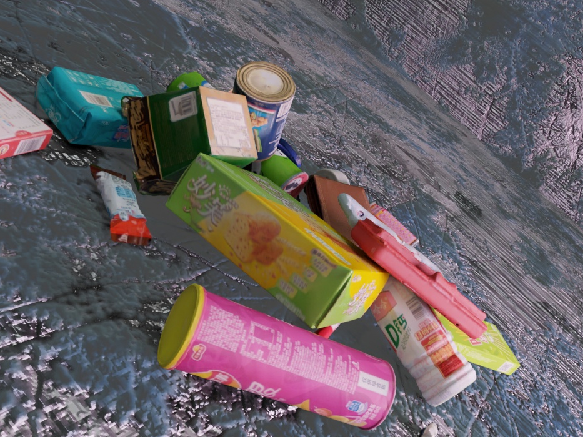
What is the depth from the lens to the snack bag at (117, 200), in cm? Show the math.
Opposite edges: (90, 165), (147, 245)
Physical size across the view ~ 9.9 cm
Apparent size = sqrt((147 - 90)**2 + (245 - 165)**2) = 98 px
Focal length ~ 570 px
Depth = focal length * physical size / apparent size = 570 * 9.9 / 98 = 57.6 cm
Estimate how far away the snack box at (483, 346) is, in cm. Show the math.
Opposite edges: (432, 308), (520, 365)
Physical size across the view ~ 15.6 cm
Apparent size = sqrt((520 - 432)**2 + (365 - 308)**2) = 105 px
Depth = focal length * physical size / apparent size = 570 * 15.6 / 105 = 84.7 cm
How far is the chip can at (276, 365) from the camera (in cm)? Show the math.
Opposite edges: (167, 322), (395, 397)
Physical size across the view ~ 21.5 cm
Apparent size = sqrt((395 - 167)**2 + (397 - 322)**2) = 240 px
Depth = focal length * physical size / apparent size = 570 * 21.5 / 240 = 51.1 cm
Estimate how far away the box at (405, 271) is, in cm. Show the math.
Opposite edges: (344, 214), (486, 329)
Physical size across the view ~ 22.0 cm
Apparent size = sqrt((486 - 344)**2 + (329 - 214)**2) = 183 px
Depth = focal length * physical size / apparent size = 570 * 22.0 / 183 = 68.5 cm
